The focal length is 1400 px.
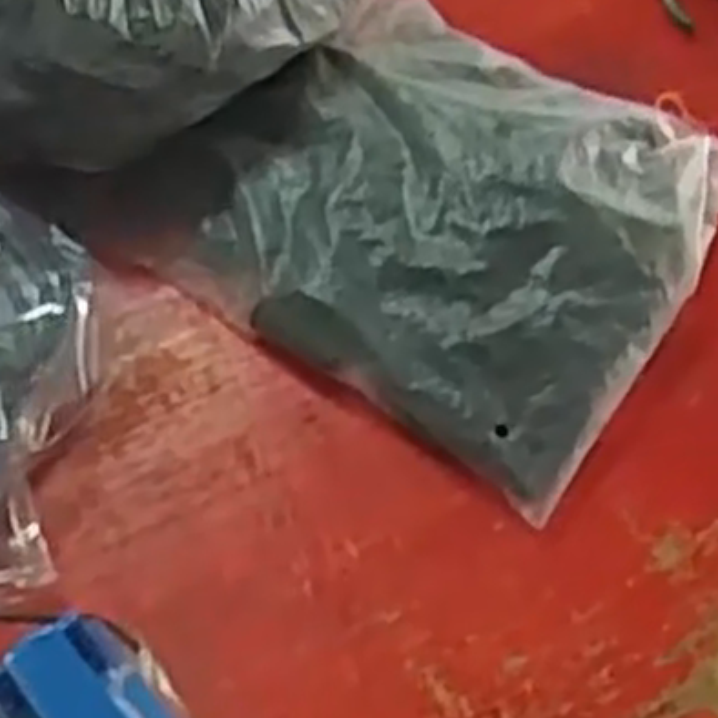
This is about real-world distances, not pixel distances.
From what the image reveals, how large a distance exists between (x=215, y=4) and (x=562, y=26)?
0.964 feet

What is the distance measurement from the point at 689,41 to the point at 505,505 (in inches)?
15.99

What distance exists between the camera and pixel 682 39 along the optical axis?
98.7 cm

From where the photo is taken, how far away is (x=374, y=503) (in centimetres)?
78.5

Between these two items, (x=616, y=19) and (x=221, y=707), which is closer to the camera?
(x=221, y=707)

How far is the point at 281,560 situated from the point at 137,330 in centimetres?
17.0

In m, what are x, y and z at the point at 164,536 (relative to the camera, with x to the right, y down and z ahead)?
(-0.104, 0.095, 0.777)

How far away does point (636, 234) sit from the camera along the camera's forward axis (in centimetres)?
81.9

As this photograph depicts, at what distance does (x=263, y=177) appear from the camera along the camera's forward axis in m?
0.87

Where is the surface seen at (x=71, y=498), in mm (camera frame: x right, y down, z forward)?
(-154, 75, 782)

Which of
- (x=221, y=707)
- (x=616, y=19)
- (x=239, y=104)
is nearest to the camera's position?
(x=221, y=707)

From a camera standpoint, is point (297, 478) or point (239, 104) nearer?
point (297, 478)

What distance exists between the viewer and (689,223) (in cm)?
82.8

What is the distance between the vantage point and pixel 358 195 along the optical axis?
84.7cm

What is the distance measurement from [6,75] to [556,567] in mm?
422

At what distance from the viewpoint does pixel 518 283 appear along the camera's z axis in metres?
0.81

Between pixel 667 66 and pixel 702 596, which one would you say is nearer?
pixel 702 596

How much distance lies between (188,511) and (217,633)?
0.07 m

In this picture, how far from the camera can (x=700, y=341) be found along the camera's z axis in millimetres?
828

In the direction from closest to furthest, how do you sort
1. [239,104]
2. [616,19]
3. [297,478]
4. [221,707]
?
[221,707], [297,478], [239,104], [616,19]

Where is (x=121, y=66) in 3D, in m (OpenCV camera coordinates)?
(-0.141, -0.174, 0.840)

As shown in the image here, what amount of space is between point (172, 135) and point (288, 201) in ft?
0.32

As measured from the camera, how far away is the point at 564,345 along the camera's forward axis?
2.593ft
